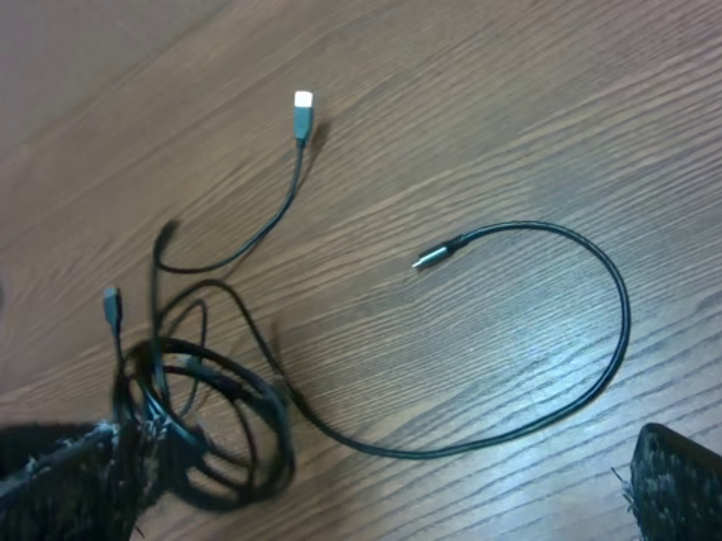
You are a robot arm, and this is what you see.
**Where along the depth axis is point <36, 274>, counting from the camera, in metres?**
0.593 metres

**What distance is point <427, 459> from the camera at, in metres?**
0.314 metres

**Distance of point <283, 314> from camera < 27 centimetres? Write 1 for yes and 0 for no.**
0

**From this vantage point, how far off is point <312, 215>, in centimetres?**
42.8 centimetres

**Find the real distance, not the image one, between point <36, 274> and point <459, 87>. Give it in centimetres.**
52.1 centimetres

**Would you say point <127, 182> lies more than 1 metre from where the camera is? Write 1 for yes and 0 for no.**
0

